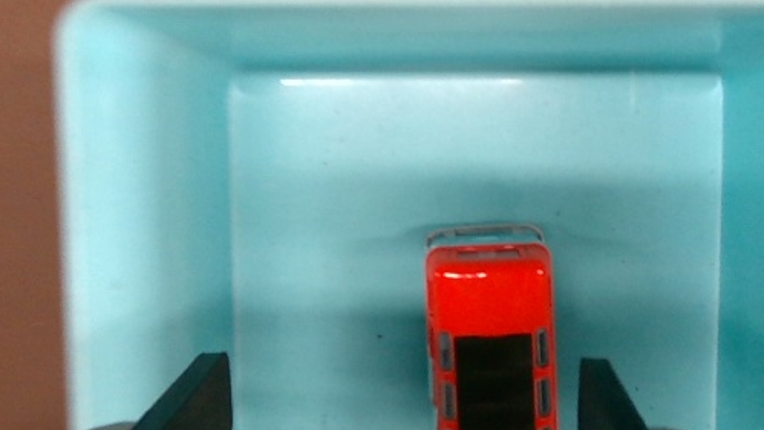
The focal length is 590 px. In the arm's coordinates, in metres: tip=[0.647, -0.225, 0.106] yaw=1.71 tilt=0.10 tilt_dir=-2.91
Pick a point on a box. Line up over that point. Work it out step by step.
Box: at (709, 147)
Going straight down, the gripper lands at: (419, 318)
Error right in the picture ≈ 0.128 m
Error up in the picture ≈ 0.060 m
Picture right, in the arm's axes = (cos(yaw), sin(yaw)) = (cos(1.71), sin(1.71)) = (-0.139, 0.990)
Picture up, in the arm's axes = (-sin(yaw), cos(yaw)) = (-0.990, -0.139)
Move = error right × picture right + error up × picture up = 0.128 × (-0.139, 0.990) + 0.060 × (-0.990, -0.139) = (-0.077, 0.118) m
Target = tip + move = (0.647, -0.225) + (-0.077, 0.118) = (0.570, -0.107) m
Length of the move = √((-0.077)² + 0.118²) = 0.141 m
Lined up already (within 0.02 m)? 0.141 ≥ 0.02, so no
